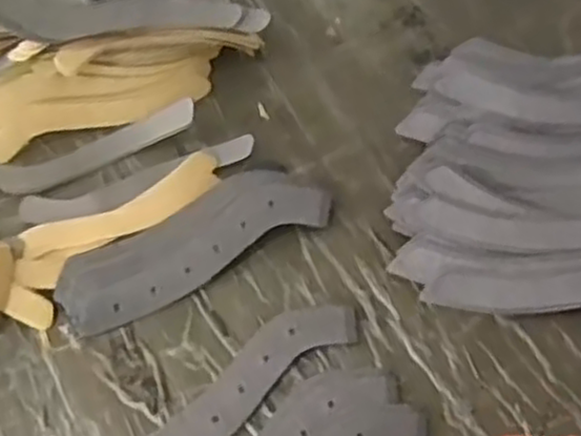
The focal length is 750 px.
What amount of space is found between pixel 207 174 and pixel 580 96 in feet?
0.844

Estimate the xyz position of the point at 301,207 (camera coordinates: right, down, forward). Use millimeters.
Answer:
(7, -7, 470)

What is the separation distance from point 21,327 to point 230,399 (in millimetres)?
129

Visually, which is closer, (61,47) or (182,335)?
(182,335)

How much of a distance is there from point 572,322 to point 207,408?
218mm

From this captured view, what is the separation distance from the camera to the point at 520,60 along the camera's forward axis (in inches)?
20.43

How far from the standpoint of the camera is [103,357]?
0.439 meters

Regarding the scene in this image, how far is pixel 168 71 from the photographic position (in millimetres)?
519

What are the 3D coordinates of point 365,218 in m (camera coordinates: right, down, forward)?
(0.048, 0.000, 0.480)

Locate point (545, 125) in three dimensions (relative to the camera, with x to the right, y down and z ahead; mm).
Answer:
(170, -61, 486)

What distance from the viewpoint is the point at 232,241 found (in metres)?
0.461

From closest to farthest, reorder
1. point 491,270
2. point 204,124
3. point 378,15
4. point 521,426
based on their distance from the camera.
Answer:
point 521,426
point 491,270
point 204,124
point 378,15

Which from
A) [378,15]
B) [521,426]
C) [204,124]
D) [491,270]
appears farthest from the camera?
[378,15]

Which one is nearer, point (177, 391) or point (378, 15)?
point (177, 391)

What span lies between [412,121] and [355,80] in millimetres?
66

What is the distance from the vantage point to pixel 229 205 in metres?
0.465

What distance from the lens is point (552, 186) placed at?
47.1 cm

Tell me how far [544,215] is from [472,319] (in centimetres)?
8.3

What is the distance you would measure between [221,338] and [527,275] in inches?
7.36

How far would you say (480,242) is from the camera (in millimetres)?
455

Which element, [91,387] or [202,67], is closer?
[91,387]

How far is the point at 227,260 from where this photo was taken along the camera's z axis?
1.510 feet

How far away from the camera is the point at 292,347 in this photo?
43.4cm
